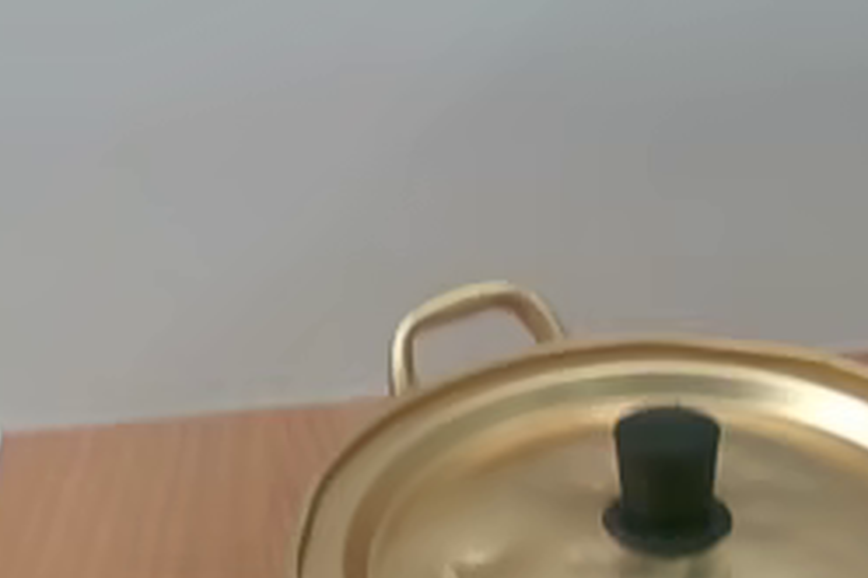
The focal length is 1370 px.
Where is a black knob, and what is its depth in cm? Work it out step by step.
Position in the image: (663, 513)
Endpoints: (668, 408), (668, 555)
Apparent size = 555 - 408 = 147 px
Real size ≈ 3.1 cm
Depth = focal length × real size / apparent size = 1370 × 3.1 / 147 = 28.9 cm
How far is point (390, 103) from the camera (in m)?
0.468
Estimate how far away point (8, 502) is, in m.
0.478
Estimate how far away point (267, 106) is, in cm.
46.8
